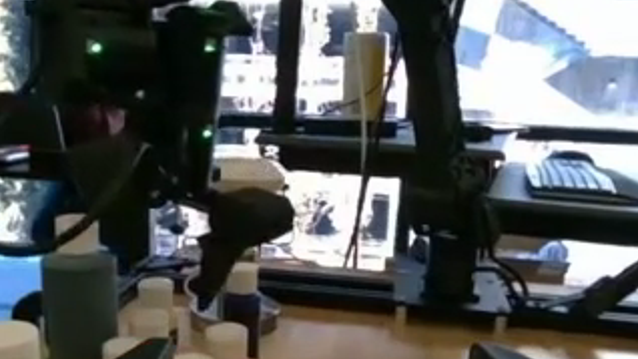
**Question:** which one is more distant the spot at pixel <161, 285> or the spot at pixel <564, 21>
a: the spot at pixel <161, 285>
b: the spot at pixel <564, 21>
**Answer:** b: the spot at pixel <564, 21>

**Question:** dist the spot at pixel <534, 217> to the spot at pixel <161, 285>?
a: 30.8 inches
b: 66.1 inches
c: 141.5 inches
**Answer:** a: 30.8 inches

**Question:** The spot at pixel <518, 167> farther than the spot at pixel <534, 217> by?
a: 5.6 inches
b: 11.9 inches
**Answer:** b: 11.9 inches

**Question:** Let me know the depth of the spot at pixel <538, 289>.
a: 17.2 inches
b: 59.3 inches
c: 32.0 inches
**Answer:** c: 32.0 inches

